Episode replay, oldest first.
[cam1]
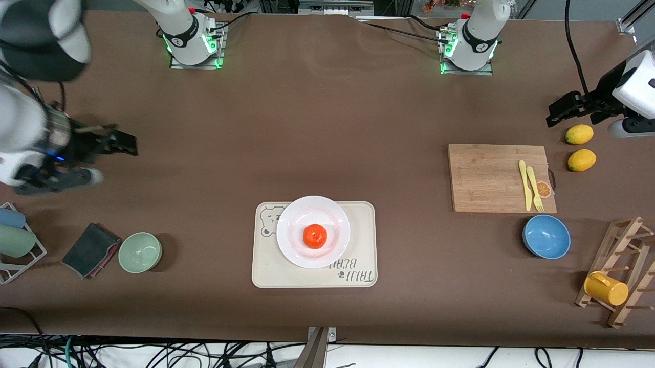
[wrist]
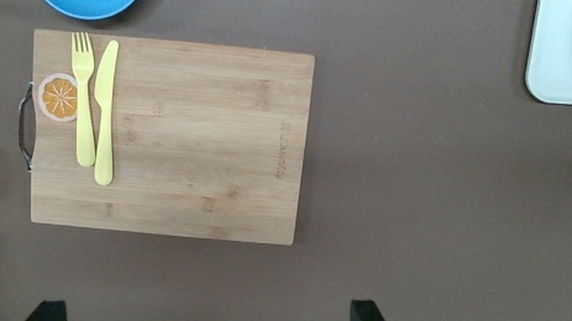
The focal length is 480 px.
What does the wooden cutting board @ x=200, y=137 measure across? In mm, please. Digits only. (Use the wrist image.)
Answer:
325
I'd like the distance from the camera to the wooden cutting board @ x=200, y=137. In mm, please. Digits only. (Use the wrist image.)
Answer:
577
